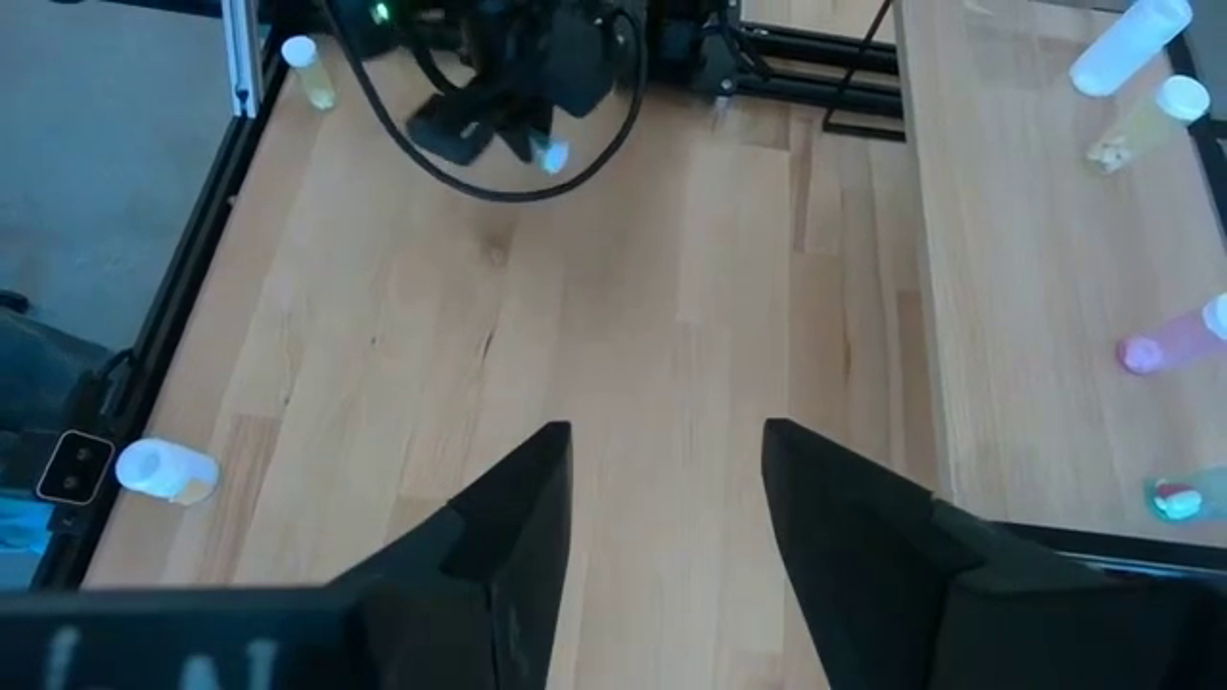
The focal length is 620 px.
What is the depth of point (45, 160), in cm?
146.7
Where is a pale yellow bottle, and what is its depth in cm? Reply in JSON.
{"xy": [300, 50], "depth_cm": 50.6}
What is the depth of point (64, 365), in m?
0.44
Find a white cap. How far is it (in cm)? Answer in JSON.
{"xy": [1181, 96], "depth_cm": 35.6}
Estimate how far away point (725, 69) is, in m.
0.57
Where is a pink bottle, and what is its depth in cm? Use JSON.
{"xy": [1191, 336], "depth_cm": 31.8}
